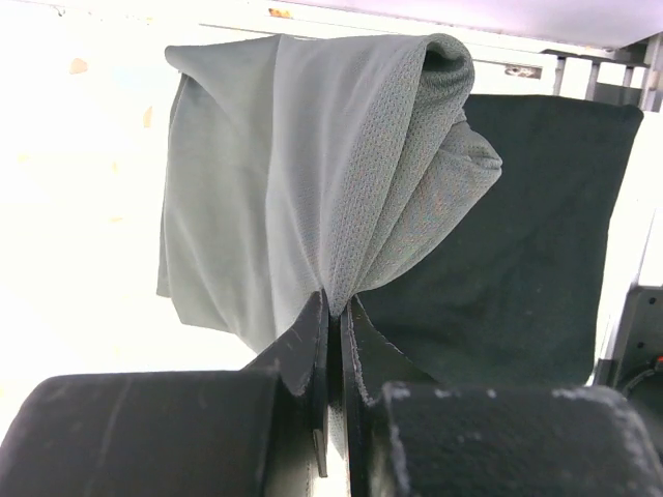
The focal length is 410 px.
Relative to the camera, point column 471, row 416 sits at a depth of 3.1 centimeters.
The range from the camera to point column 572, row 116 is 28.2 centimeters.
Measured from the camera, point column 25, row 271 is 29.3 centimeters away.
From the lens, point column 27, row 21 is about 26.3 centimeters away.
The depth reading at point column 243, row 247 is 25.2 centimeters.
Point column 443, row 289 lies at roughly 29.9 centimeters from the camera.
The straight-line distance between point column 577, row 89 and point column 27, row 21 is 40.0 centimeters.
